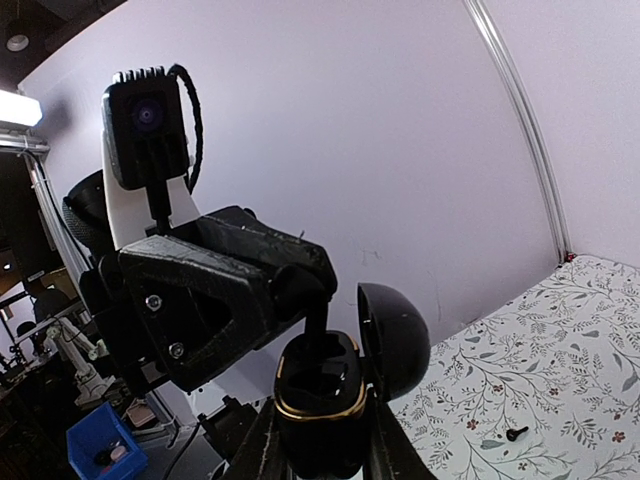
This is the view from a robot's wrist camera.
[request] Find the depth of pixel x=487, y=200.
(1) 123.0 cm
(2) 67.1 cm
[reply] (2) 67.1 cm
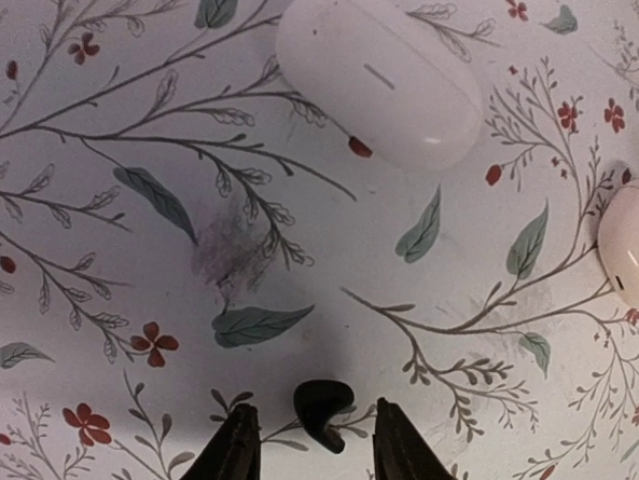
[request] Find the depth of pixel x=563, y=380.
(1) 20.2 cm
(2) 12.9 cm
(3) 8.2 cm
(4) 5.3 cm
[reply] (2) 12.9 cm
